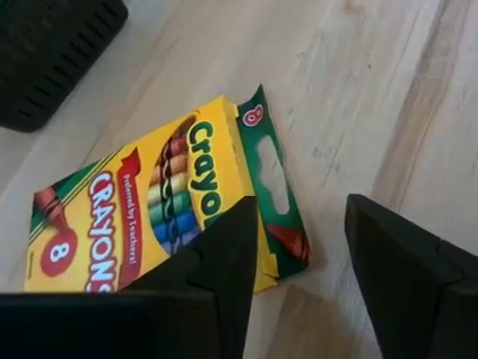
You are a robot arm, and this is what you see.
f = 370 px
Prompt: Compared with panning left, does panning the camera right carry less or more chance of the yellow cardboard crayon box at (116,216) blocking the middle of the view? Return JSON.
Response: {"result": "less"}

Prompt: If the image is split into two equal columns numbered 0 and 1 from the right, which holds the black basket at (3,85), column 0 or column 1? Return JSON.
Response: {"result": "column 1"}

